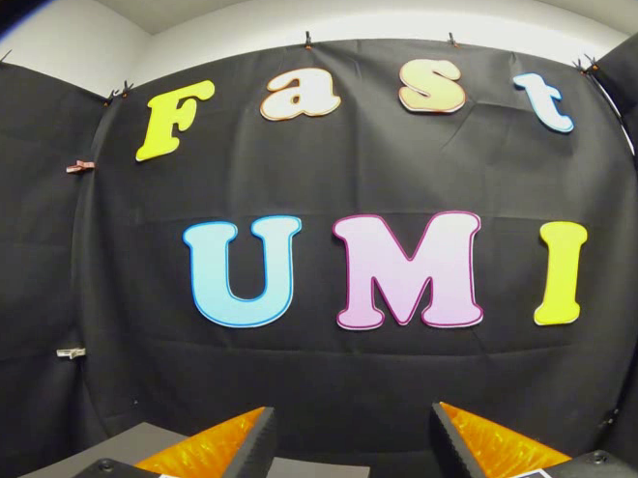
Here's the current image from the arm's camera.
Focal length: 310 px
**Which is nearer to the camera, would you say: the spot at pixel [505, 191] or the spot at pixel [89, 304]?**
the spot at pixel [505, 191]

**how far away is the spot at pixel [306, 201] from the camera in this shot
I need it in centimeters.**
71.9 cm

**How far from the camera would you say the spot at pixel [389, 213] is, in centimeters?**
68.0 cm

**I'd like to know the distance between the spot at pixel [306, 201] and the spot at pixel [89, 304]. I need it in centimeters.**
80.0 cm

**At what distance from the camera does the spot at pixel [417, 148] appear, in centimeters?**
68.9 cm

**How far away from the viewer does the spot at pixel [341, 451] sit, in centimeters?**
62.0 cm

